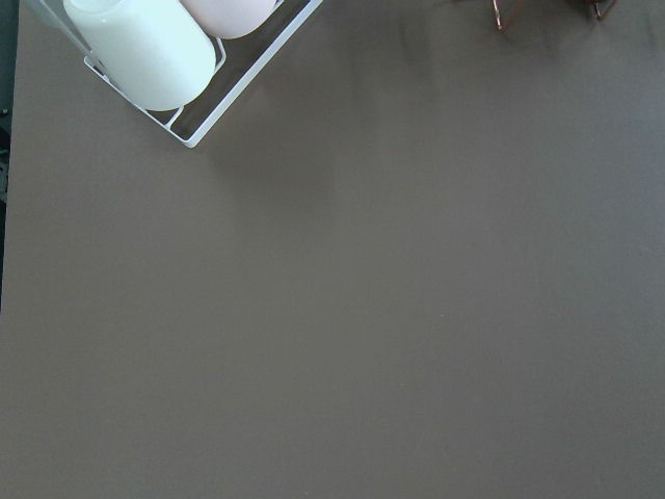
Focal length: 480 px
[request] How far is the spot at pixel 408,266 from me, looking through this camera?
A: 58.7cm B: 40.5cm
[reply] B: 40.5cm
[request] Depth reading at the spot at pixel 46,322?
A: 58.9cm B: 41.1cm
[reply] B: 41.1cm
[request] I want to know how far the spot at pixel 77,105 is from the spot at pixel 46,322.
A: 5.2cm B: 10.2cm C: 19.8cm
[reply] C: 19.8cm
[request] Give the depth of the spot at pixel 547,24 relative to the camera.
A: 43.6cm B: 71.6cm
[reply] A: 43.6cm
